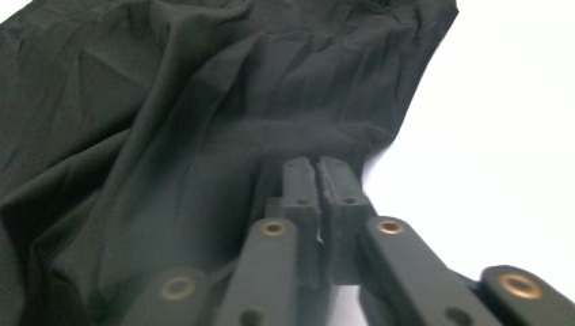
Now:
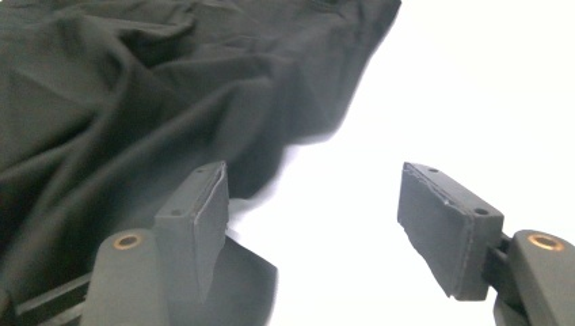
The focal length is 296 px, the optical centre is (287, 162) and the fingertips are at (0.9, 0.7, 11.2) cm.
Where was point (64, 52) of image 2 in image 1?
[130, 35]
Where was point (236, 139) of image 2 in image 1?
[303, 134]
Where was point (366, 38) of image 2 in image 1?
[424, 44]
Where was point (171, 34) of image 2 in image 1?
[229, 15]
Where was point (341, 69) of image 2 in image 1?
[398, 73]
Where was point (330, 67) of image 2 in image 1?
[386, 69]
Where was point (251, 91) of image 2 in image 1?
[313, 86]
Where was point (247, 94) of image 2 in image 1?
[309, 88]
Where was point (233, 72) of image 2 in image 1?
[293, 65]
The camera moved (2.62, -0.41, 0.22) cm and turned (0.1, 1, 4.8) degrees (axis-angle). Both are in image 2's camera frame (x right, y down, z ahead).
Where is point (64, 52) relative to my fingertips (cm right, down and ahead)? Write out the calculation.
In image 1: (130, 35)
Lens distortion: small
Without the rotation = (130, 35) rotated by (-0.1, -1, -4.8) degrees = (113, 48)
Disparity in x = 113 − 64 = 49 px
Pixels from centre = 113 − 287 = -174 px
Depth = (focal length × move right − pixels from centre × move ahead) ÷ disparity = (296 × 2.62 − (-174) × 0.22) ÷ 49 = (775.52 − (-38.28)) ÷ 49 = 813.8 ÷ 49 = 16.6 cm
Right of the camera ≈ -12.6 cm
Down from the camera ≈ -6.3 cm
Offset = (right, down, depth) − fingertips = (-12.6, -6.3, 16.6) − (0.9, 0.7, 11.2) = (-13.5, -7.0, 5.4) cm
Between the fingers? no
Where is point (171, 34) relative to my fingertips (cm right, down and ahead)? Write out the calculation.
In image 1: (229, 15)
Lens distortion: small
Without the rotation = (229, 15) rotated by (-0.1, -1, -4.8) degrees = (212, 21)
Disparity in x = 212 − 171 = 41 px
Pixels from centre = 212 − 287 = -75 px
Depth = (focal length × move right − pixels from centre × move ahead) ÷ disparity = (296 × 2.62 − (-75) × 0.22) ÷ 41 = (775.52 − (-16.5)) ÷ 41 = 792.02 ÷ 41 = 19.3 cm
Right of the camera = (x − centre x) × depth ÷ focal length = (171 − 287) × 19.3 ÷ 296 = -7.6 cm
Down from the camera = (y − centre y) × depth ÷ focal length = (34 − 162) × 19.3 ÷ 296 = -8.3 cm
Offset = (right, down, depth) − fingertips = (-7.6, -8.3, 19.3) − (0.9, 0.7, 11.2) = (-8.5, -9.0, 8.1) cm
Between the fingers? no
